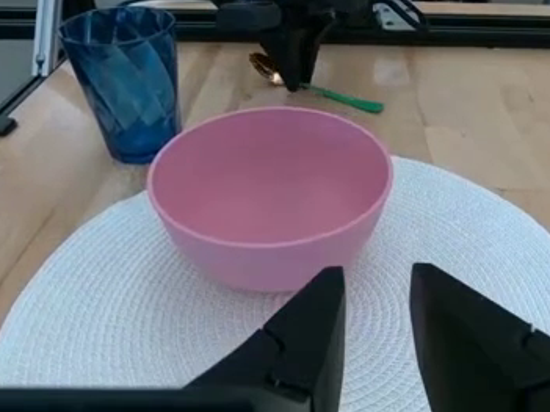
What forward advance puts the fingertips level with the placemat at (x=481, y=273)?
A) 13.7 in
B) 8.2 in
B
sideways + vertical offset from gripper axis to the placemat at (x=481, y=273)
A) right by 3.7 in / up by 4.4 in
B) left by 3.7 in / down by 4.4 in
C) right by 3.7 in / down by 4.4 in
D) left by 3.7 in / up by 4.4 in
C
